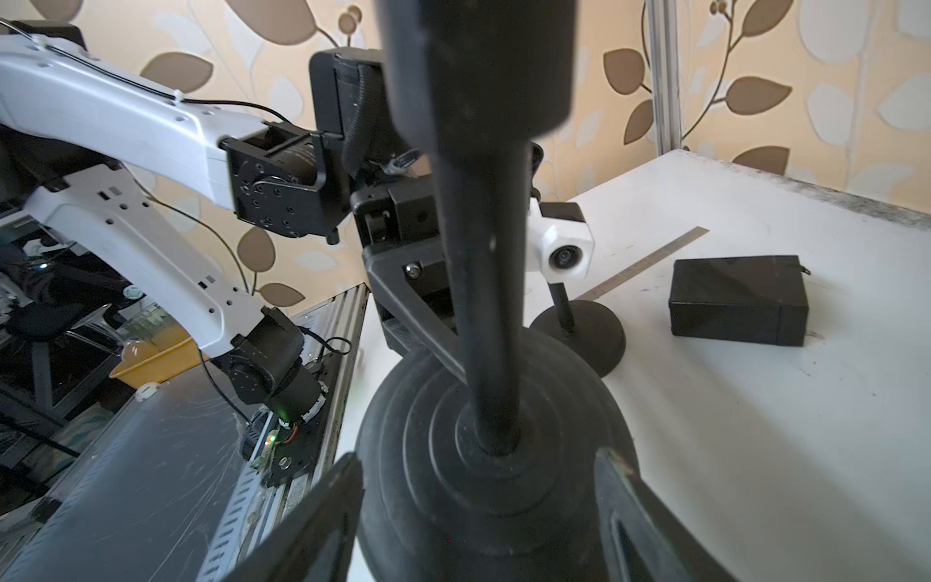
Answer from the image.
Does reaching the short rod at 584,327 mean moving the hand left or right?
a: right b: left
a

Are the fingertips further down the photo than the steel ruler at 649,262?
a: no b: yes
b

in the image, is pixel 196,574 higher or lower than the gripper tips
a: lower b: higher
a

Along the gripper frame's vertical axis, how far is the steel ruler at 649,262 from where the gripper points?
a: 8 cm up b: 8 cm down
b

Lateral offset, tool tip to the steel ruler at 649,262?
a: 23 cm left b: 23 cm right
b

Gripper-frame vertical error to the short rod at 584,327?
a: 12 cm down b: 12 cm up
a

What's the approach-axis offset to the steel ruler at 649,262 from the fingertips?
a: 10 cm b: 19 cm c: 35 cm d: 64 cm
c

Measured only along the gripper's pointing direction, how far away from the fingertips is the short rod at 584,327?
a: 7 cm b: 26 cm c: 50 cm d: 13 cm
b

